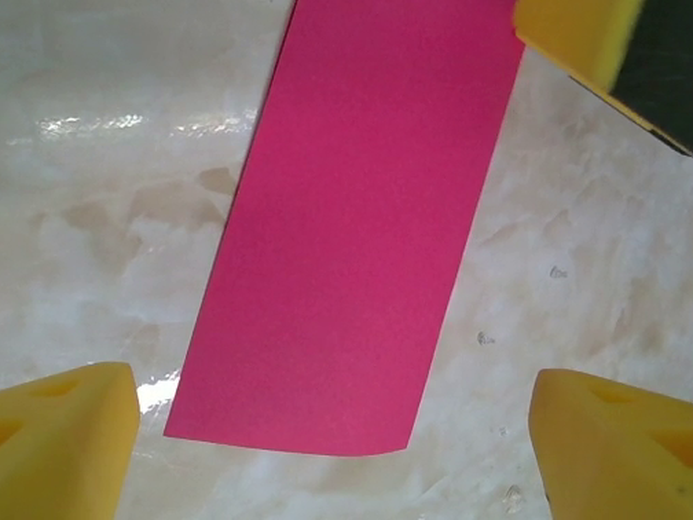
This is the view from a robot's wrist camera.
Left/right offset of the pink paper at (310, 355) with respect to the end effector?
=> Around 0.8 centimetres to the left.
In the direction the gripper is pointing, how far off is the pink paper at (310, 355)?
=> Around 7.3 centimetres forward.
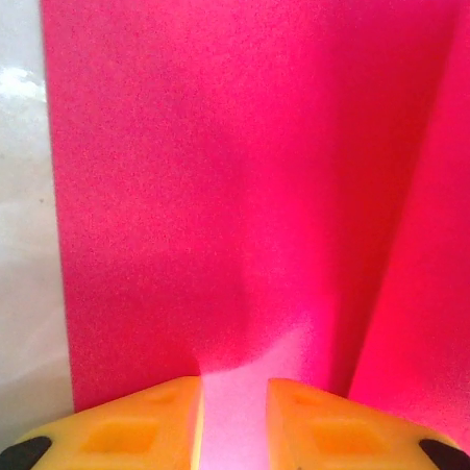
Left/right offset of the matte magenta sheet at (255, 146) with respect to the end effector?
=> Around 0.3 centimetres to the right.
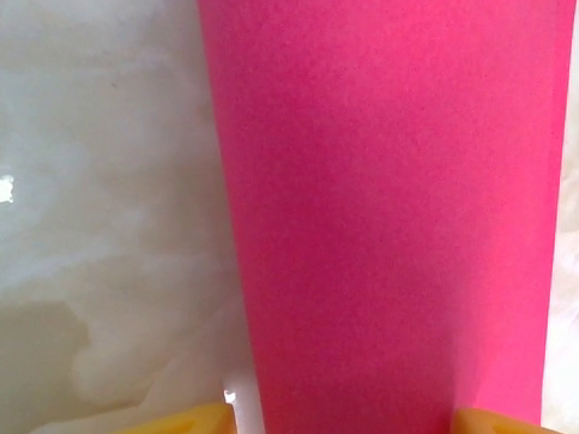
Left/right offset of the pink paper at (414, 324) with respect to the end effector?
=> Around 1.3 centimetres to the right.
